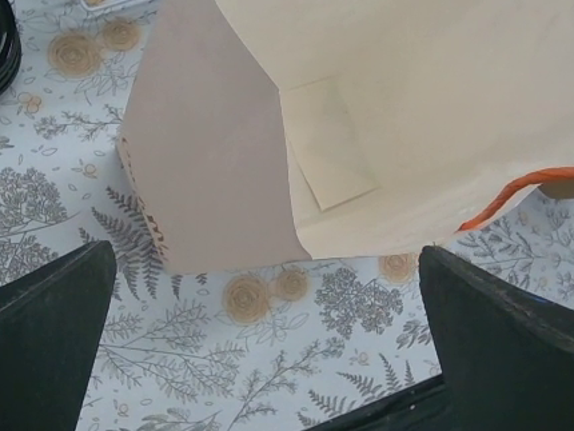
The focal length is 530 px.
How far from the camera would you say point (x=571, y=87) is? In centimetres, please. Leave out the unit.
26.7
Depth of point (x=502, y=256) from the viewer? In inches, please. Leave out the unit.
20.8
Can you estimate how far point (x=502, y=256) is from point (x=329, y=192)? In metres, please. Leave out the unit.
0.198
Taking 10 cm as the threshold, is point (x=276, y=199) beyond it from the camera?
Yes
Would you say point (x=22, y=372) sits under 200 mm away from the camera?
Yes
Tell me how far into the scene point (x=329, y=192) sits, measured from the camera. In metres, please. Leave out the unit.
0.468
